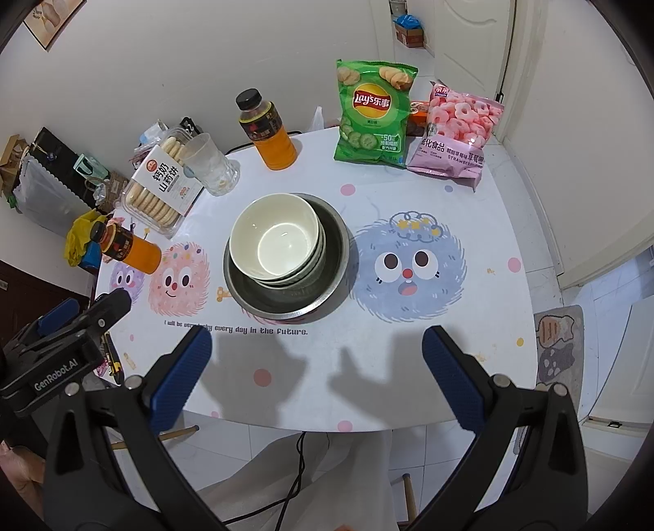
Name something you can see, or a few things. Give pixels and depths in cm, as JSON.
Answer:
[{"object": "steel bowl", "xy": [331, 261], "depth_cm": 33.1}, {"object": "white bowls", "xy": [274, 241], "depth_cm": 34.6}]

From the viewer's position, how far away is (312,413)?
305 mm

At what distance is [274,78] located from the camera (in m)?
0.834

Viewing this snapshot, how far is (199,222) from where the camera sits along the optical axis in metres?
0.477

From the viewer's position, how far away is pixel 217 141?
1.122m

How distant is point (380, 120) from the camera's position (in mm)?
346

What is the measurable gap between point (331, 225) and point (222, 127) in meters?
1.037

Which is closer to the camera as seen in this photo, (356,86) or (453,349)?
(453,349)

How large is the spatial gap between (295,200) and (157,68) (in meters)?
1.005

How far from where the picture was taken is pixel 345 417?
0.292m

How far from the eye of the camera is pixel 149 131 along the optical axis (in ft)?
2.829

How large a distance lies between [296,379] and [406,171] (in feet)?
1.237

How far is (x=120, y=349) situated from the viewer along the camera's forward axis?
1.409 ft

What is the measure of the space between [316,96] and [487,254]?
96.9 centimetres

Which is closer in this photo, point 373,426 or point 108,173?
point 373,426

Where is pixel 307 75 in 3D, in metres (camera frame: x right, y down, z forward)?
(-0.034, -0.741, 0.833)

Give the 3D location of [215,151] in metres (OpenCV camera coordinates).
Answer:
(-0.189, -0.199, 0.418)

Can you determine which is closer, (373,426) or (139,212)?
(373,426)
